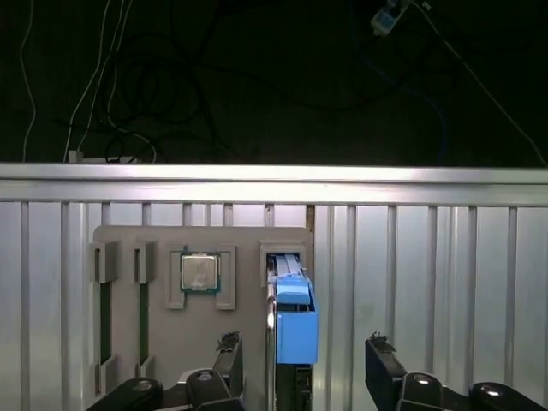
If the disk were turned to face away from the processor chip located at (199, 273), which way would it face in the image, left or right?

Right

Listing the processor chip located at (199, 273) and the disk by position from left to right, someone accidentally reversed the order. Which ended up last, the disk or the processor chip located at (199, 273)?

The processor chip

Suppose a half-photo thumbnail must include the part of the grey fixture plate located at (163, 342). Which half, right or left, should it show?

Left

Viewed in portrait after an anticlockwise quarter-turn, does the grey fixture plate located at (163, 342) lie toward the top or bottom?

Bottom

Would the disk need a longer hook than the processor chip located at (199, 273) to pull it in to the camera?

No

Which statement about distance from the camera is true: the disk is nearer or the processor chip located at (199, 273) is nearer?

The disk is nearer

